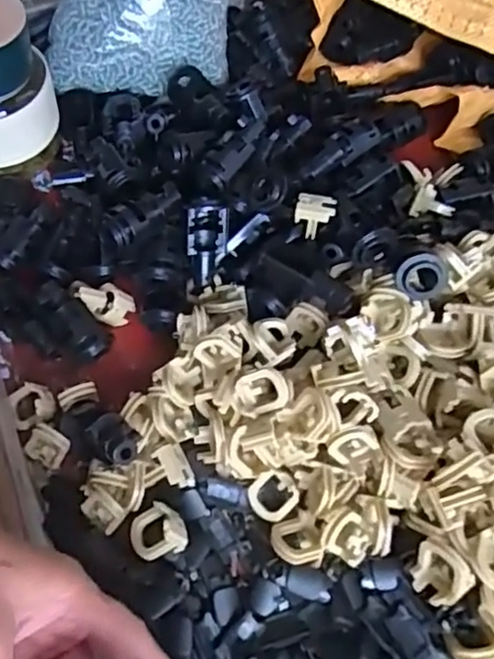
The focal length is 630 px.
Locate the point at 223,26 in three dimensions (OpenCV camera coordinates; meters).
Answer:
(-0.016, -0.216, 0.427)

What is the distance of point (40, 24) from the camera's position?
1.355 feet

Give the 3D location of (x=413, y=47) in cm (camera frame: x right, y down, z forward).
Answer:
(12.9, -22.3, 49.8)

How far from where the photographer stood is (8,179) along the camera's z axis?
38.9 centimetres

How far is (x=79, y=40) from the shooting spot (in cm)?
39.5

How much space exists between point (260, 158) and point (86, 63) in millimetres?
142

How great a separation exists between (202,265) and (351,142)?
12.6 centimetres

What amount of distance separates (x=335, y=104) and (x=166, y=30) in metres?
0.129

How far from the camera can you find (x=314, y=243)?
0.381 metres

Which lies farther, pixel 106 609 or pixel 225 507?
pixel 225 507

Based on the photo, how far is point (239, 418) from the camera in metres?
0.334

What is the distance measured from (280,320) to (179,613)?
0.509ft

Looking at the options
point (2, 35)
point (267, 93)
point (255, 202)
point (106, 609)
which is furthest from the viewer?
point (267, 93)

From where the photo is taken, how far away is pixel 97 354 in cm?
35.8

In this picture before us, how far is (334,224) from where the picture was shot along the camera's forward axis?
1.217 feet

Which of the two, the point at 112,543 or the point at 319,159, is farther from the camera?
the point at 319,159

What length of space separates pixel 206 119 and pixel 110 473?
0.223 metres

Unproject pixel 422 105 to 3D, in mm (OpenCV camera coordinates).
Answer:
(125, -164, 465)

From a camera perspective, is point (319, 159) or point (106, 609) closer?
point (106, 609)

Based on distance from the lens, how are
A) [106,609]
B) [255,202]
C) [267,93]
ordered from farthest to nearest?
1. [267,93]
2. [255,202]
3. [106,609]

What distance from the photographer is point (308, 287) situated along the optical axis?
35.1cm

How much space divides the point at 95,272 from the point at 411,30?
316mm

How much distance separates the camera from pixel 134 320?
0.381 m
